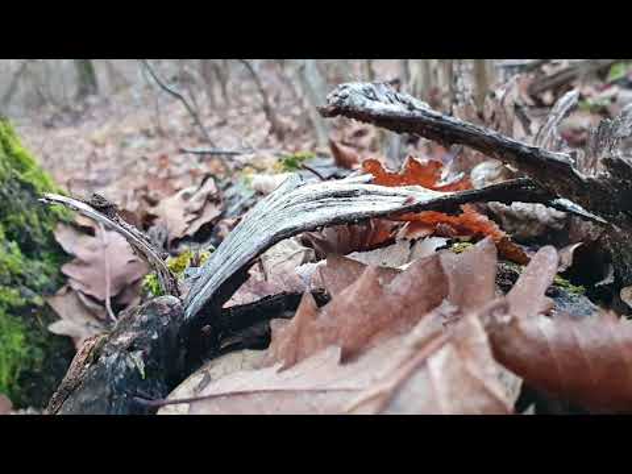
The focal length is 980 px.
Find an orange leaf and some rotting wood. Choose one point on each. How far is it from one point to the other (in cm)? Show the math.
Orange leaf: pixel (468, 228), depth ≈ 56.2 cm
Rotting wood: pixel (324, 212), depth ≈ 47.6 cm
Difference across the image ≈ 8.3 cm
Depth difference = 56.2 - 47.6 = 8.6 cm
Total distance = √(difference across the image² + depth difference²) = √(8.3² + 8.6²) = 12.0 cm
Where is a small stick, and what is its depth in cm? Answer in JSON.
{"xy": [124, 232], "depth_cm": 49.1}
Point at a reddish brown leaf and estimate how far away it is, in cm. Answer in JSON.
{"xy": [374, 379], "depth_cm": 37.7}
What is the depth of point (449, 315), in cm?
41.5
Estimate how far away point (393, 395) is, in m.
0.366
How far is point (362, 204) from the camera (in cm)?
48.2
